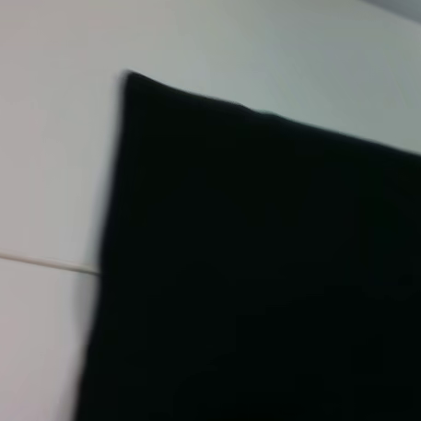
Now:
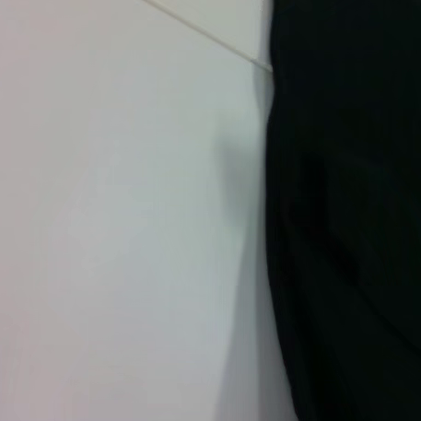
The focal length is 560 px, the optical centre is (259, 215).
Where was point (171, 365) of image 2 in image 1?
out of view
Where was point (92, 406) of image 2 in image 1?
out of view
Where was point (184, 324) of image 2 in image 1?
out of view
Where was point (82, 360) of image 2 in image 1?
out of view
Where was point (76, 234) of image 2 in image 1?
out of view
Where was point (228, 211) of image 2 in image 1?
out of view
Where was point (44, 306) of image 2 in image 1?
out of view
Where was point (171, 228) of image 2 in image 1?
out of view
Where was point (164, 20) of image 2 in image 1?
out of view
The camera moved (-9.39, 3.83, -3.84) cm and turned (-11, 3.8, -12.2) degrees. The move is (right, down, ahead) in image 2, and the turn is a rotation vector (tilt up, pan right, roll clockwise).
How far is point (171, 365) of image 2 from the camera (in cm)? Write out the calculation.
In image 1: out of view, so can't triangulate
Depth ~ 19.2 cm
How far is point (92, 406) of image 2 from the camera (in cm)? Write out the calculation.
In image 1: out of view, so can't triangulate
Depth ~ 17.1 cm
